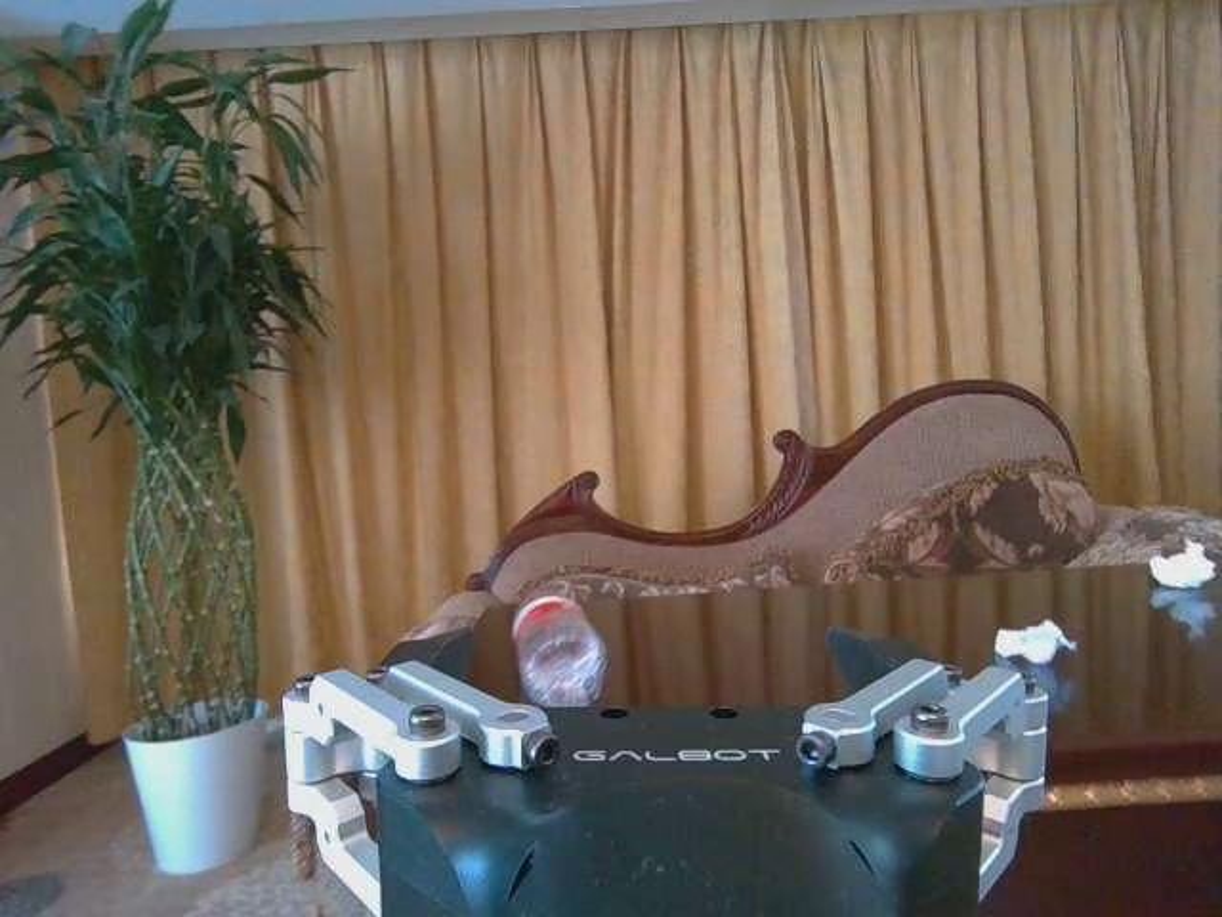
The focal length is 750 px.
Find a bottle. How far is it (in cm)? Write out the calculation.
Location: (562, 650)
Edge pixels: (516, 651), (604, 651)
Apparent size = 604 - 516 = 88 px
Real size ≈ 6.5 cm
Distance = focal length · real size / apparent size = 750 · 6.5 / 88 = 55.4 cm
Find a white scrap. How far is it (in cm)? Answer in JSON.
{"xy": [1037, 644], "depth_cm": 58.4}
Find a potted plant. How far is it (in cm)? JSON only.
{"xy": [167, 295], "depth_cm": 178.5}
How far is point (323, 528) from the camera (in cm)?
257.0
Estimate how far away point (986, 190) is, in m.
2.615
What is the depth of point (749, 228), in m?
2.569
